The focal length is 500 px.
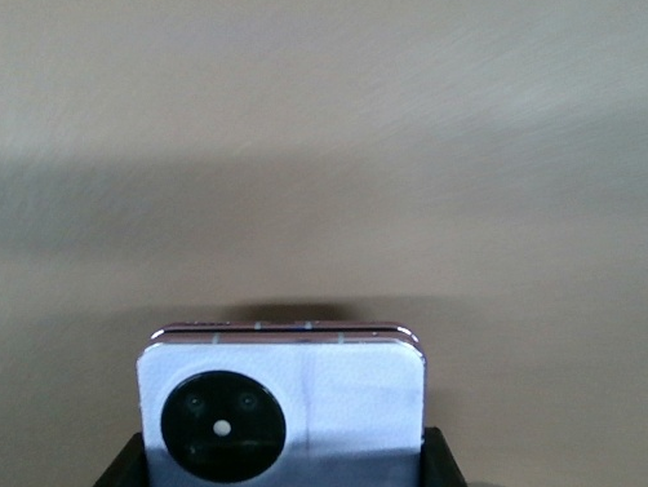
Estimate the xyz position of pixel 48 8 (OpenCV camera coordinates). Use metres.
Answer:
(-0.080, -0.068, 0.146)

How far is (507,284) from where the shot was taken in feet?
0.534

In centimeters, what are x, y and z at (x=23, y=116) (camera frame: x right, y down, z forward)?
(-9.1, -3.8, 15.1)

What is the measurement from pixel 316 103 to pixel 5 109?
94 mm

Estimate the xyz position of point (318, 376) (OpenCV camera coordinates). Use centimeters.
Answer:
(-0.1, 3.3, 12.2)

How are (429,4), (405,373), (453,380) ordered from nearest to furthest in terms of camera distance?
1. (405,373)
2. (429,4)
3. (453,380)

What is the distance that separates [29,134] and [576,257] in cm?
17.6

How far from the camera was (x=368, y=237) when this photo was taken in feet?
0.522

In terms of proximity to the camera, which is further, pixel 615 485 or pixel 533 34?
pixel 615 485

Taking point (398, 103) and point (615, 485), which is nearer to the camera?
point (398, 103)

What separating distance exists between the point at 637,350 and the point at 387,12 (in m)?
0.137

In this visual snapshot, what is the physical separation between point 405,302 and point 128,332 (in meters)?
0.092

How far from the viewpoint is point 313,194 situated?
15.7 cm

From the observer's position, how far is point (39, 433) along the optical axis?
0.168 meters

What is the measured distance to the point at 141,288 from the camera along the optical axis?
0.161 meters

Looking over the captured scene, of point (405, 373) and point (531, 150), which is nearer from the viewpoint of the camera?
point (405, 373)

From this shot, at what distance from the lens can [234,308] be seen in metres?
0.162

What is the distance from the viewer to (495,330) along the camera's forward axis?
0.543 ft

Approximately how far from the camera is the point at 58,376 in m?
0.165

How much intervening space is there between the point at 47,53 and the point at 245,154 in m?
0.065

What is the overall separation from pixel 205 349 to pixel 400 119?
0.290ft

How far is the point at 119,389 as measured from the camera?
166mm

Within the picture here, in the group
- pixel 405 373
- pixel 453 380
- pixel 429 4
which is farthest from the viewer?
pixel 453 380
